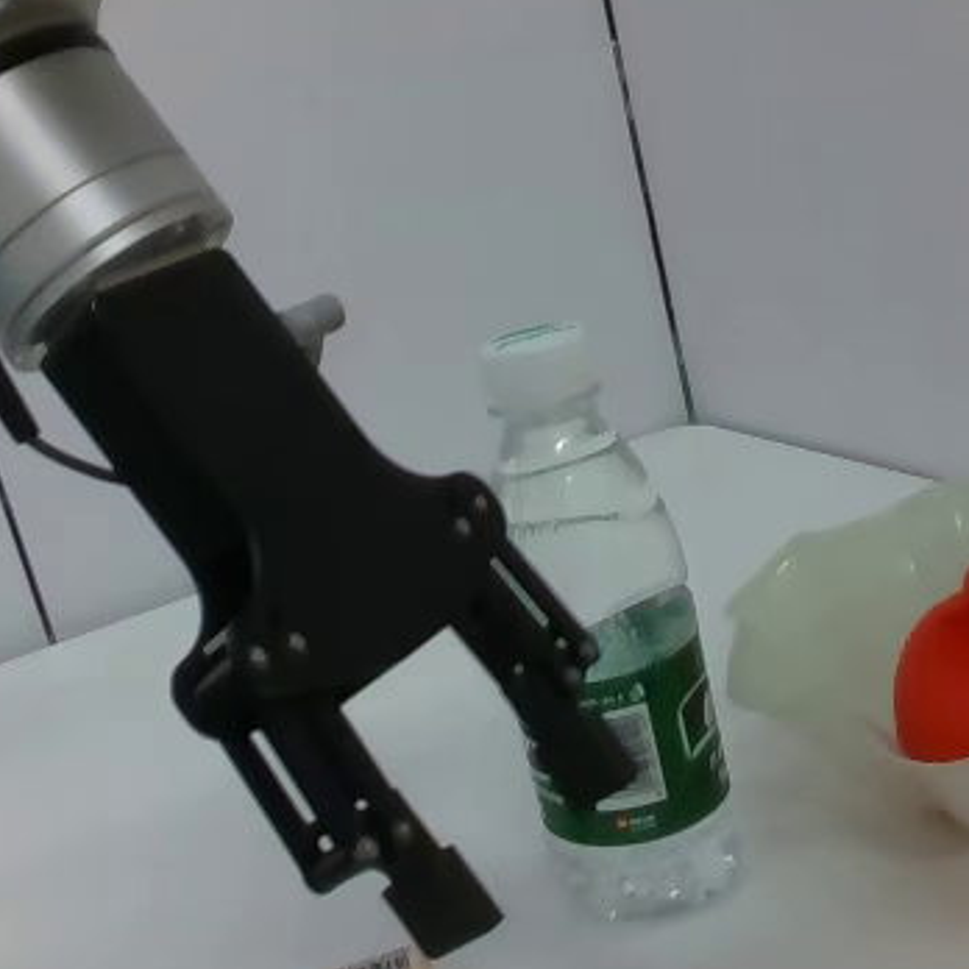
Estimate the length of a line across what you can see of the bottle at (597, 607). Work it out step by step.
Physical size: about 17.9 cm
Edges: (542, 326), (657, 911)
Size in pixels = sqrt((657 - 542)^2 + (911 - 326)^2) = 596 px
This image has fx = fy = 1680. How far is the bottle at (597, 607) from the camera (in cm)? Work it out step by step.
Depth = focal length * physical size / size in pixels = 1680 * 17.9 / 596 = 50.5 cm
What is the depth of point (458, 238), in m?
0.96
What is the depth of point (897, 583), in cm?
61.7
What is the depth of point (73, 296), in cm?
34.3
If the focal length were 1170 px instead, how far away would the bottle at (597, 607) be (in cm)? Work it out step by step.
Depth = focal length * physical size / size in pixels = 1170 * 17.9 / 596 = 35.1 cm
